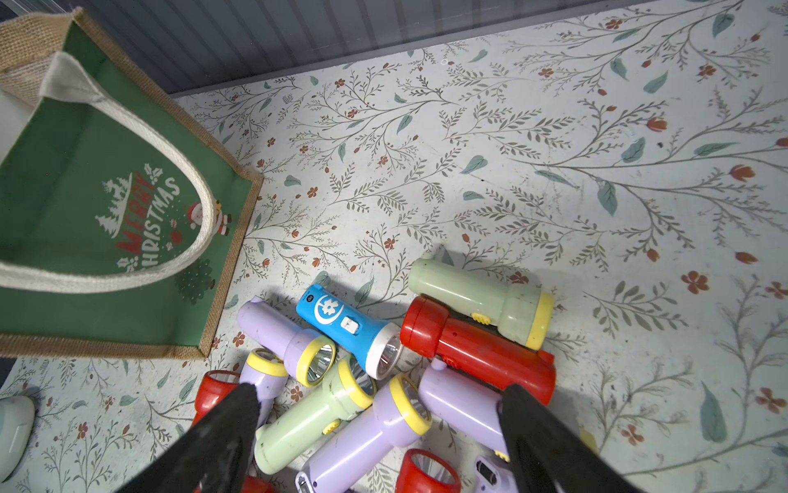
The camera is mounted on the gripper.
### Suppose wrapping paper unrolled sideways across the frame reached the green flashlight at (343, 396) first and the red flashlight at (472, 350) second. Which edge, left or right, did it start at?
left

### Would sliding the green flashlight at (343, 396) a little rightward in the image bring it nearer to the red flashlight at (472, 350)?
yes

